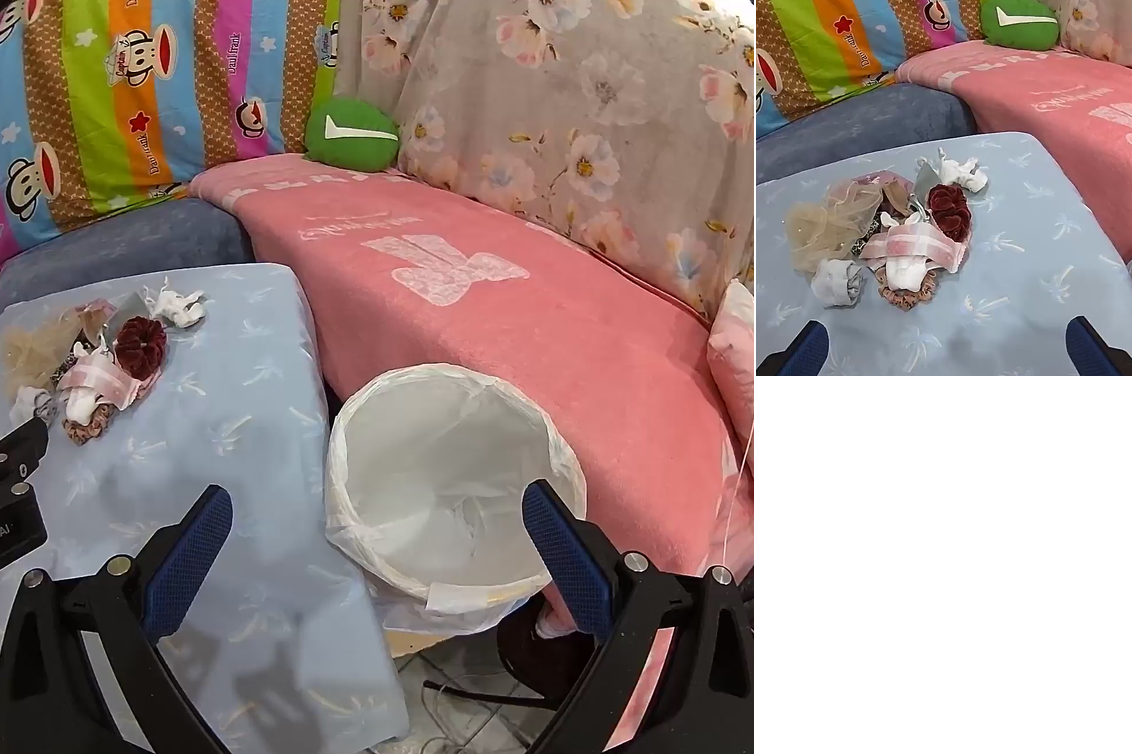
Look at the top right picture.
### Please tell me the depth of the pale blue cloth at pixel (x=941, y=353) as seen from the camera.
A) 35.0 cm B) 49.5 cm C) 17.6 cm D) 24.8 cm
D

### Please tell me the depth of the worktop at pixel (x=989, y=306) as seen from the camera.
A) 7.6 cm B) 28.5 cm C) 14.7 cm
B

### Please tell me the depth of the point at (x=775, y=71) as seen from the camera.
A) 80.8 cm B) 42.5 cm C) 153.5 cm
A

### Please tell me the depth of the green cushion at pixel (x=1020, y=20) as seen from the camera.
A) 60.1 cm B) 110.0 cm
B

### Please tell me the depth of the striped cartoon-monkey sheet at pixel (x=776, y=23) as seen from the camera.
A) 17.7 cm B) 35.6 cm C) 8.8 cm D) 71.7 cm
D

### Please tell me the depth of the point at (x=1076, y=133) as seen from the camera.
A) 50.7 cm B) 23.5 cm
A

